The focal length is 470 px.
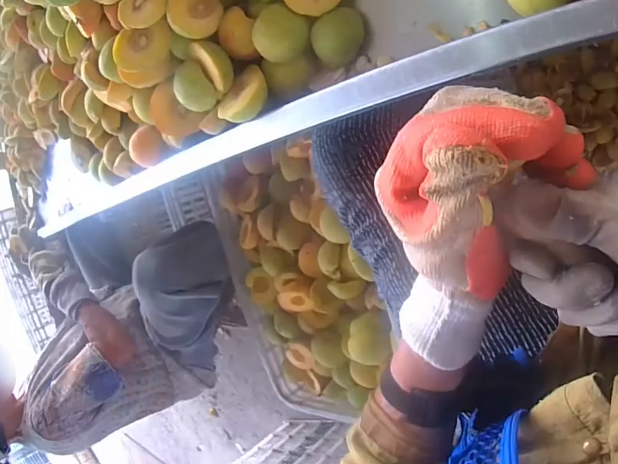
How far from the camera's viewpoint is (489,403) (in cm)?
32.3

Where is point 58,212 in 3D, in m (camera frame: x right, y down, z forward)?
(-0.685, -0.028, 1.123)

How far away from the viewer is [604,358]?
294mm

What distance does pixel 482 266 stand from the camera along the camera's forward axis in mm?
238

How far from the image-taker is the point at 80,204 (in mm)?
940

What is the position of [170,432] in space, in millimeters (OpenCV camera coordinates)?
(-773, 1000, 2161)

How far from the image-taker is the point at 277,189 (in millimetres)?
745

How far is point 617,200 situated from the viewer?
0.622ft

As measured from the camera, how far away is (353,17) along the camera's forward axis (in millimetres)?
375

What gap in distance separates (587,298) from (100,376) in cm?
84.4

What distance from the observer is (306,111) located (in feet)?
1.275

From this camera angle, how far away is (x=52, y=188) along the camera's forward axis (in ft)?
3.778

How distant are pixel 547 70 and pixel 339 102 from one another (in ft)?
1.309

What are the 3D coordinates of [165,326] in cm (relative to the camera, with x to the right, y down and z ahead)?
(-26.6, 16.7, 80.0)
